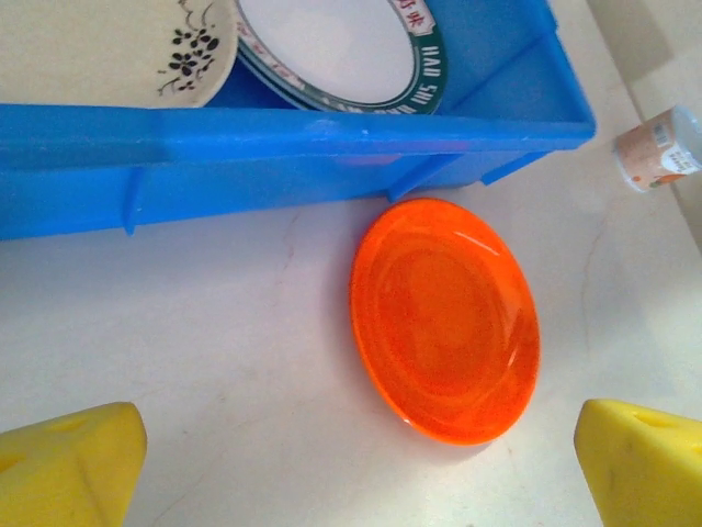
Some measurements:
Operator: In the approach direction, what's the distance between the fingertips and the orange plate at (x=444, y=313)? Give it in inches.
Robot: approx. 6.5 in
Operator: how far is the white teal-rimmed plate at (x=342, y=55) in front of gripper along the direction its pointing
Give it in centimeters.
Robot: approx. 23.8 cm
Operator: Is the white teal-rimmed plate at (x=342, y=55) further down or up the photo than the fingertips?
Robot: up
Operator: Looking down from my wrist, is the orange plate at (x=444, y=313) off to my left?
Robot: no
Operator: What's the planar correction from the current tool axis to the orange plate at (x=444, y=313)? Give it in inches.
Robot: 2.2 in right, 3.0 in down
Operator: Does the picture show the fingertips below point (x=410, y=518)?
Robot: no
